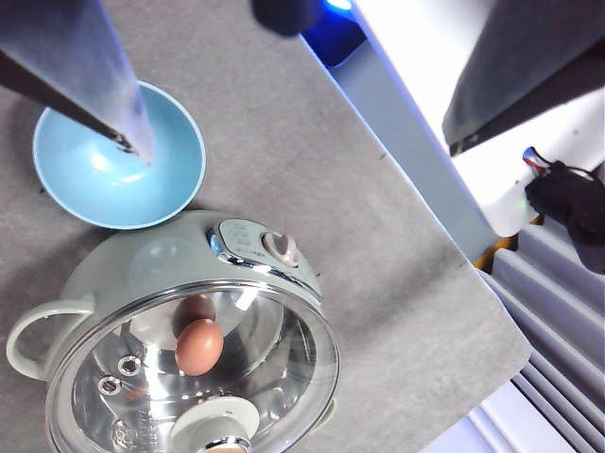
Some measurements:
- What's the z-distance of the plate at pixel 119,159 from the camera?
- 0.370 m
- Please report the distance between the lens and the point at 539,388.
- 1.337 m
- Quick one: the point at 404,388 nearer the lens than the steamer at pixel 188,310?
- no
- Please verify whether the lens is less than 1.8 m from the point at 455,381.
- yes
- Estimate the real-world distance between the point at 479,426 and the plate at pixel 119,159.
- 1.406 m
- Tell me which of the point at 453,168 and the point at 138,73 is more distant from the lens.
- the point at 453,168
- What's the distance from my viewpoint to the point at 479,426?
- 1.352 m
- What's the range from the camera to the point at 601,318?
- 1.272 m
